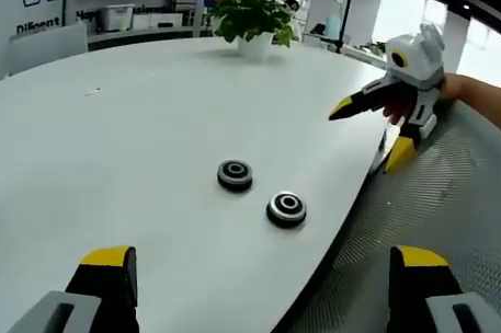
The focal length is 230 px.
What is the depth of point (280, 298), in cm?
16.7
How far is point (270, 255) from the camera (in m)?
0.20
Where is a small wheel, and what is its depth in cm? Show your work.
Location: (285, 210)
Endpoints: (266, 209), (306, 209)
Apparent size = 306 - 266 = 40 px
Actual size ≈ 4.4 cm
Distance = focal length × actual size / apparent size = 230 × 4.4 / 40 = 25.3 cm
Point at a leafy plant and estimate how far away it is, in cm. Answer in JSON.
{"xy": [249, 16], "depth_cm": 80.5}
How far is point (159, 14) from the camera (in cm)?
203.6
